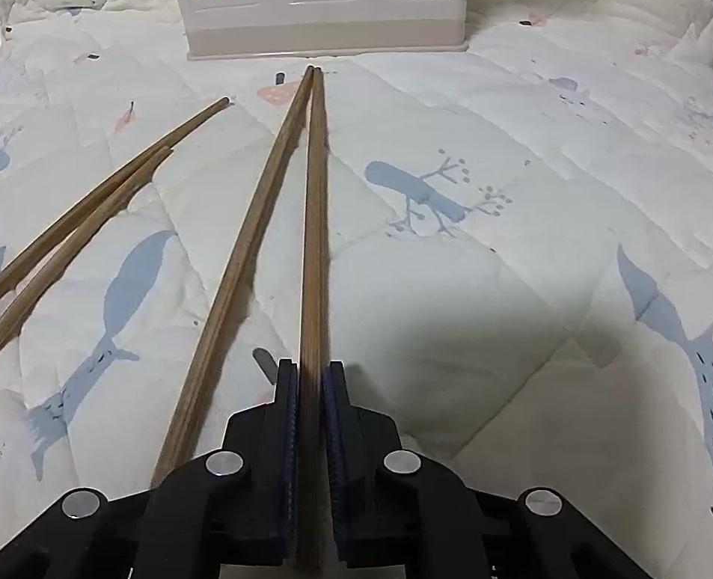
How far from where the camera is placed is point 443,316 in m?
0.146

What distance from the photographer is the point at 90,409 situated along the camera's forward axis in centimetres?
12.4

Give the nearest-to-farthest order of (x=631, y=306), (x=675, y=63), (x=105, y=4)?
(x=631, y=306)
(x=675, y=63)
(x=105, y=4)

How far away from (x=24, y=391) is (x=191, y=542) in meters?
0.117

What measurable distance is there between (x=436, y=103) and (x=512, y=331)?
13.9 cm

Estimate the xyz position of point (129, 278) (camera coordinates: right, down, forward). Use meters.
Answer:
(-0.084, -0.003, 0.157)

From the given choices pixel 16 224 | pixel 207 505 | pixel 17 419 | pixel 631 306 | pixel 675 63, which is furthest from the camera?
pixel 675 63

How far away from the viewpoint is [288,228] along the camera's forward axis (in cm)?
17.1

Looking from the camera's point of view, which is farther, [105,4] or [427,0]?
[105,4]

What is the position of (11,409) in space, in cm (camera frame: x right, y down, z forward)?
(-11.6, 4.4, 12.2)

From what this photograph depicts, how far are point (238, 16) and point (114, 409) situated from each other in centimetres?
24.5

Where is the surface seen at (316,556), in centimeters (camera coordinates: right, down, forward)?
(-0.8, 6.7, 10.1)

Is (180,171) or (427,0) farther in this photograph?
(427,0)

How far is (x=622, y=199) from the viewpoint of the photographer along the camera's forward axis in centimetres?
17.9

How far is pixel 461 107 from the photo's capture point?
22.4 cm

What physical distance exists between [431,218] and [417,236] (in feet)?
0.036

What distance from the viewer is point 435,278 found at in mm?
156

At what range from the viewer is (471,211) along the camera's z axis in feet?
0.577

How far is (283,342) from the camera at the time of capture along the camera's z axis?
0.463ft

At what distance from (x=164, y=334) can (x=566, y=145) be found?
0.650 ft

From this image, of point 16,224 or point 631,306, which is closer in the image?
point 631,306

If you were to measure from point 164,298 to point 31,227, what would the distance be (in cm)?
9.5

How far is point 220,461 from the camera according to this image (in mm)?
72
